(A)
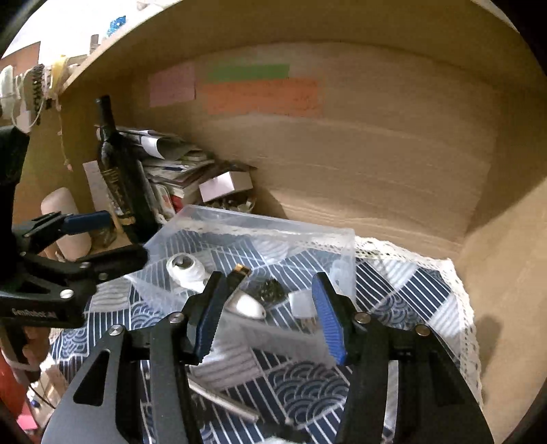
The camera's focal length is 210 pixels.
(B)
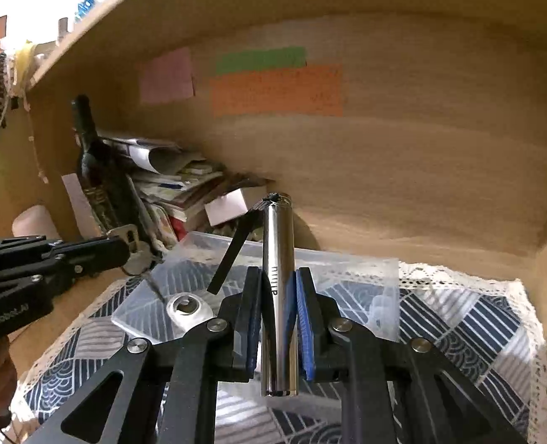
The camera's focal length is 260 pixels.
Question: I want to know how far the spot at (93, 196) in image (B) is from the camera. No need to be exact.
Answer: 12 inches.

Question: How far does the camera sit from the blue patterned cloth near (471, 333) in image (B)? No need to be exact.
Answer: 8 inches.

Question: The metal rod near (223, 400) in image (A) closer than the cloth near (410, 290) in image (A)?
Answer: Yes.

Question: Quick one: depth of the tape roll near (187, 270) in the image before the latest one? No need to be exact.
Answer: 10 inches.

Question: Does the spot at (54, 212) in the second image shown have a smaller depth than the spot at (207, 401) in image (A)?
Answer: No.

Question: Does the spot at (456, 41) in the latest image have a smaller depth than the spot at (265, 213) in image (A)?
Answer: Yes.

